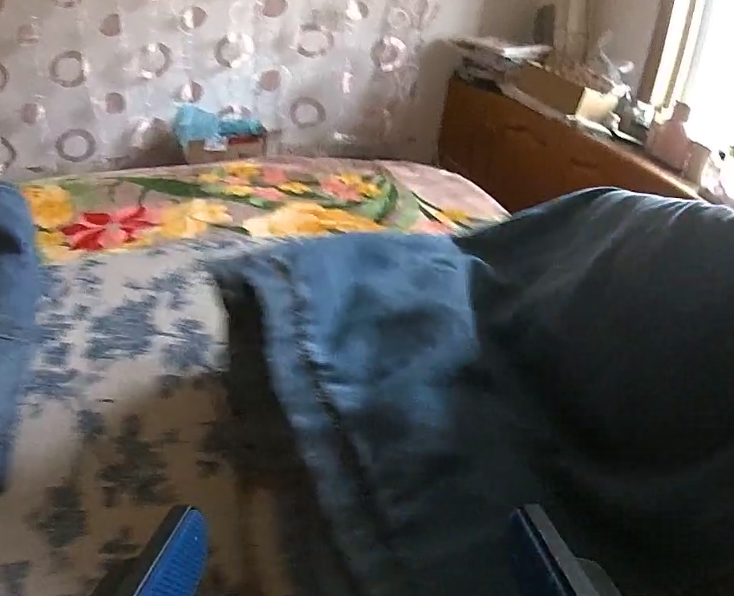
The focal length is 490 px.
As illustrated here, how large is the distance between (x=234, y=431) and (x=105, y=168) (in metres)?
1.737

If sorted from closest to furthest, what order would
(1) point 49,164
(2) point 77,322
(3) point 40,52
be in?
(2) point 77,322, (3) point 40,52, (1) point 49,164

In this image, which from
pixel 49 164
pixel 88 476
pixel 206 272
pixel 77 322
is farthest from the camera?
pixel 49 164

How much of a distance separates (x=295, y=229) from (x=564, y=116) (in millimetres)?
1046

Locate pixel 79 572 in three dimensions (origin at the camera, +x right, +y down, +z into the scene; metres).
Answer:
(-0.111, 0.100, 0.145)

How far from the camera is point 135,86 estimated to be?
1.502 meters

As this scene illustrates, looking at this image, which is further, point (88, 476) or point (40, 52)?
point (40, 52)

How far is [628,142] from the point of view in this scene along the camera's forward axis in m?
1.445

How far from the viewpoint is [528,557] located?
0.278 feet

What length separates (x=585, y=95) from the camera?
1420 millimetres

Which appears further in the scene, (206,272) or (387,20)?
(387,20)

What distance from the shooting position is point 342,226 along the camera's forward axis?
98.8 cm

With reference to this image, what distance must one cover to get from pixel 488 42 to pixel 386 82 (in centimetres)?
44.6

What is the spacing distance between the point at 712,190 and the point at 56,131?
2059 mm

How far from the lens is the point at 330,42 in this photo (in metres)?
1.674

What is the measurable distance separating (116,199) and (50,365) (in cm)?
86.2

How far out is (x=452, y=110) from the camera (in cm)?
195.7

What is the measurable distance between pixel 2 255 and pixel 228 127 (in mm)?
1546

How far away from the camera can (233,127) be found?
1.657 meters

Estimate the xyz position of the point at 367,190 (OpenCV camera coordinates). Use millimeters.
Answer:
(1, -261, 1187)

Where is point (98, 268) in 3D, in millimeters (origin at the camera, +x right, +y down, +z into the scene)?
(-189, -28, 318)

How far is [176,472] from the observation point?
0.194m

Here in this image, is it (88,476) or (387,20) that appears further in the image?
(387,20)
